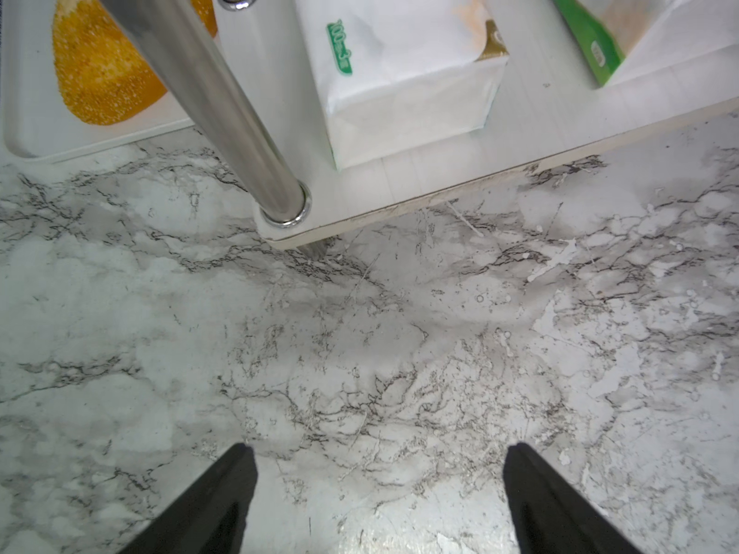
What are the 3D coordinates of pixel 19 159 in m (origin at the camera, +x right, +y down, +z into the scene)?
(-0.300, -0.095, 0.271)

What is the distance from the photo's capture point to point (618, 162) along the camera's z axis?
24.1cm

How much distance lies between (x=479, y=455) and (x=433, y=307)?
0.10 m

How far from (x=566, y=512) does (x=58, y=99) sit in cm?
43.5

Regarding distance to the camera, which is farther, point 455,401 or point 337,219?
point 455,401

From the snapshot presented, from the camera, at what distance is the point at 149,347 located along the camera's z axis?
235 millimetres

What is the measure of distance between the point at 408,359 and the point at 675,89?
8.78 inches

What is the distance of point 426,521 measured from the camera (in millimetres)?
198

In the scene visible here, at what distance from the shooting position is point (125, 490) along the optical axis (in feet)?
0.71

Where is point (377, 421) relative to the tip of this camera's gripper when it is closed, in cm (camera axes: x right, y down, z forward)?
(0.4, 4.2, 11.9)

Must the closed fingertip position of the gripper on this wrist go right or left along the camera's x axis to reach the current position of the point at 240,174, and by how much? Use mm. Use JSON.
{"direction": "left", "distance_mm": 57}

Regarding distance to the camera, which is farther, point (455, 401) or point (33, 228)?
point (33, 228)

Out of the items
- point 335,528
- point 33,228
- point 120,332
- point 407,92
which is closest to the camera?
point 407,92

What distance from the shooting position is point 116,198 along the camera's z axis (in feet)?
0.87

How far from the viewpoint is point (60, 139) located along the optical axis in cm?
27.4

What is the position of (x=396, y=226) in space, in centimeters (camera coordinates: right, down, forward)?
(2.1, -3.6, 24.2)

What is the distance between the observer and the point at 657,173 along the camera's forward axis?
23.7cm

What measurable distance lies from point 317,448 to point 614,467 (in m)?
0.20

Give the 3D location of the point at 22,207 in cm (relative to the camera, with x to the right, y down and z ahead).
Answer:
(-29.3, -5.5, 26.6)

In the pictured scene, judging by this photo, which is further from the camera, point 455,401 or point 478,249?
point 478,249

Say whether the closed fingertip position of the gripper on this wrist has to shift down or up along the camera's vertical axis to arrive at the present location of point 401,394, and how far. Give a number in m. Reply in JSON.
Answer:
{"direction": "down", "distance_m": 0.025}

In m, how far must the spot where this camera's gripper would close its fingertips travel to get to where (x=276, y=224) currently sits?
0.13

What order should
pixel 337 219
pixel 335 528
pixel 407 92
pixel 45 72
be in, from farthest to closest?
1. pixel 45 72
2. pixel 335 528
3. pixel 337 219
4. pixel 407 92

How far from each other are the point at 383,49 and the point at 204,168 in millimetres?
196

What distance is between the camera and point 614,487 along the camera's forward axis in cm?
19.6

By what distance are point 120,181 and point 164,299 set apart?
0.11 metres

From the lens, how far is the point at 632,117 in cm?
18.0
